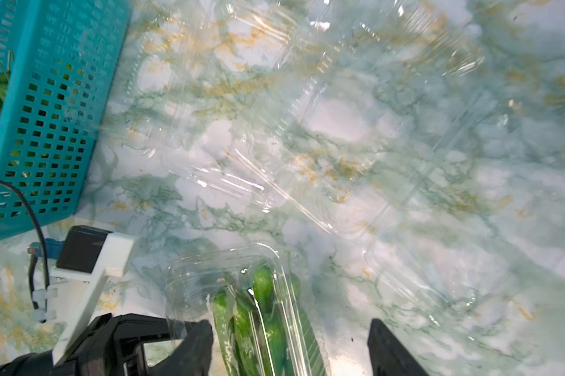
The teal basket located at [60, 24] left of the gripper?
yes
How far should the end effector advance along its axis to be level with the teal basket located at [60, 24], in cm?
23.6
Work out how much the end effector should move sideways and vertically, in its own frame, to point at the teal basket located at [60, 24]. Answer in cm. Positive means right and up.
(-23.2, 12.4)
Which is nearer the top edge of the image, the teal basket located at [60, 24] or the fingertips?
the teal basket located at [60, 24]
